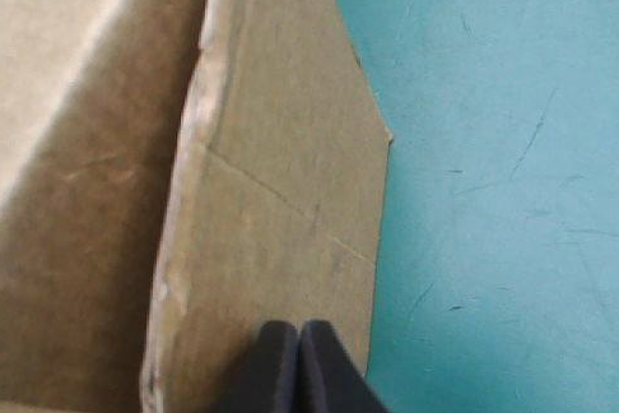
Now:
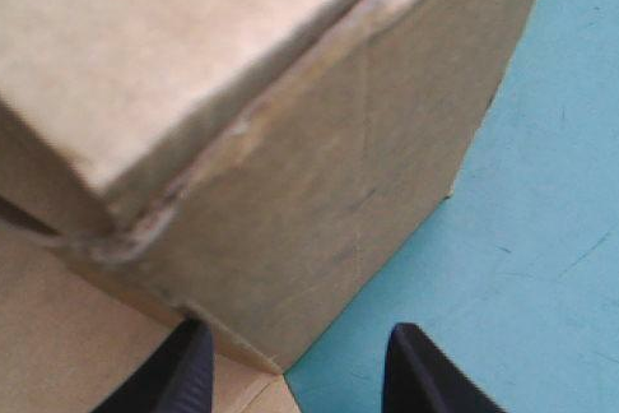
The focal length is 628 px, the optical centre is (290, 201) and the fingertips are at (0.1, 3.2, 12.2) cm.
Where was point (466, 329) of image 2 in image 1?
[448, 255]
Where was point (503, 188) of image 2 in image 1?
[433, 115]
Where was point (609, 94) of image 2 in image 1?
out of view
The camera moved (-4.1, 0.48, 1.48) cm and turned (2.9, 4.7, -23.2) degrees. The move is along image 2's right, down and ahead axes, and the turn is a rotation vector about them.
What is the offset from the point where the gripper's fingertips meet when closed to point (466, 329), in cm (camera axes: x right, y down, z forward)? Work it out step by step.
In image 1: (448, 255)
Lens distortion: small
Without the rotation = (448, 255) rotated by (-2.9, -4.7, 23.2) degrees = (357, 333)
Disparity in x = 357 − 466 = -109 px
Pixels from centre = 357 − 290 = 67 px
Depth = (focal length × move right − pixels from centre × move ahead) / disparity = (628 × (-4.1) − 67 × 1.48) / (-109) = (-2574.8 − 99.16) / (-109) = -2673.96 / (-109) = 24.5 cm
Right of the camera = (x − centre x) × depth / focal length = (466 − 290) × 24.5 / 628 = 6.9 cm
Down from the camera = (y − centre y) × depth / focal length = (329 − 201) × 24.5 / 628 = 5.0 cm
Offset = (right, down, depth) − fingertips = (6.9, 5.0, 24.5) − (0.1, 3.2, 12.2) = (6.8, 1.8, 12.3) cm
Would closing now pinch that exact spot? no
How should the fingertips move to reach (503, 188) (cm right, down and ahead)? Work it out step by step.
In image 1: (433, 115)
Lens distortion: small
Without the rotation = (433, 115) rotated by (-2.9, -4.7, 23.2) degrees = (396, 199)
Disparity in x = 396 − 503 = -107 px
Pixels from centre = 396 − 290 = 106 px
Depth = (focal length × move right − pixels from centre × move ahead) / disparity = (628 × (-4.1) − 106 × 1.48) / (-107) = (-2574.8 − 156.88) / (-107) = -2731.68 / (-107) = 25.5 cm
Right of the camera = (x − centre x) × depth / focal length = (503 − 290) × 25.5 / 628 = 8.6 cm
Down from the camera = (y − centre y) × depth / focal length = (188 − 201) × 25.5 / 628 = -0.5 cm
Offset = (right, down, depth) − fingertips = (8.6, -0.5, 25.5) − (0.1, 3.2, 12.2) = (8.5, -3.7, 13.3) cm
Would closing now pinch that exact spot? no
